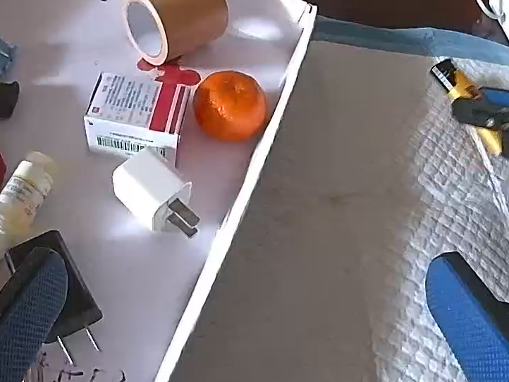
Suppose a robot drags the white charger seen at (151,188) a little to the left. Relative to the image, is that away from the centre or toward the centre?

away from the centre

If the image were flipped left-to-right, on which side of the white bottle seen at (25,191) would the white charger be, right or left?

left

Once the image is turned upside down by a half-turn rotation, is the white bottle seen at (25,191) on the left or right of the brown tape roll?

right

